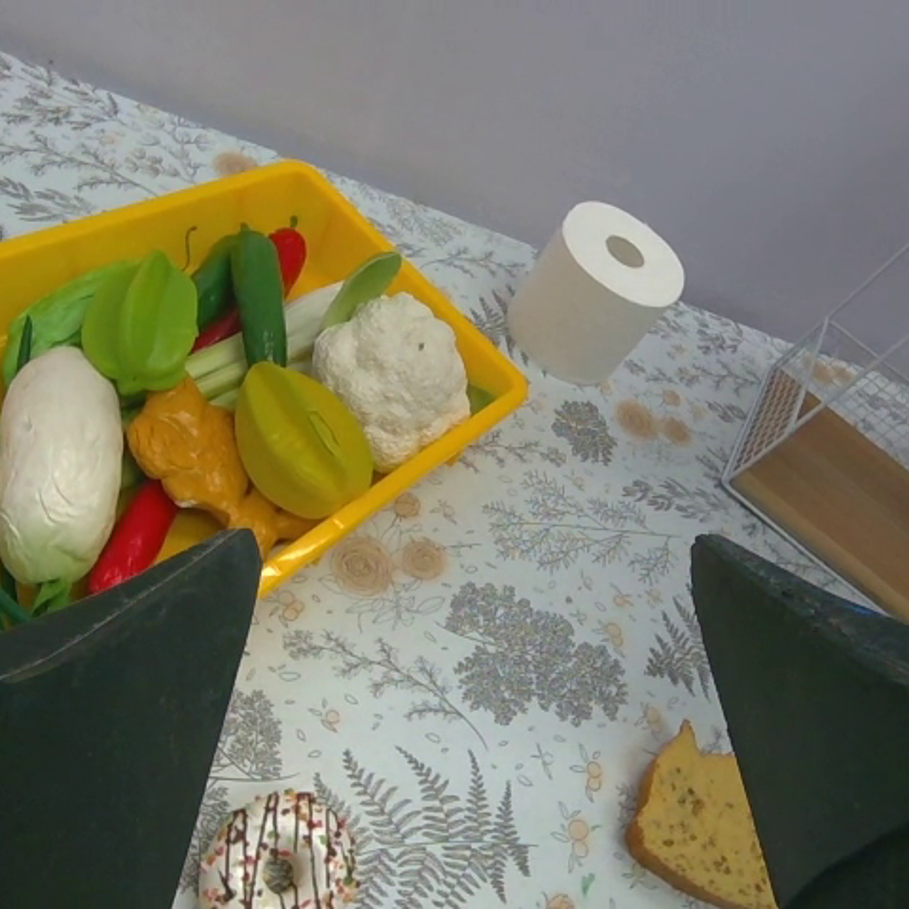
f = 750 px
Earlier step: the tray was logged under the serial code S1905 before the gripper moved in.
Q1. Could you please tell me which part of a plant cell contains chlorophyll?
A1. The chloroplast

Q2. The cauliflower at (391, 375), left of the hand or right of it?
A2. Left.

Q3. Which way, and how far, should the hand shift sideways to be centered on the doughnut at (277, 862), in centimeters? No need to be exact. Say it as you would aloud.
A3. Nine centimetres left.

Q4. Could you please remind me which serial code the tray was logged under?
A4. S1905

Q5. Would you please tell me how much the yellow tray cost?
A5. Sorry, the photo can't show its price.

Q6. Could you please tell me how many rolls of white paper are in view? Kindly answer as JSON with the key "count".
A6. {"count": 1}

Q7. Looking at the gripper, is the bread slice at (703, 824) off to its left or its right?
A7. Right.

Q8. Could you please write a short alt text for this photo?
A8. A gripper reaches over a floral-patterned surface with a yellow tray of vegetables, a white paper roll, a doughnut and a slice of bread.

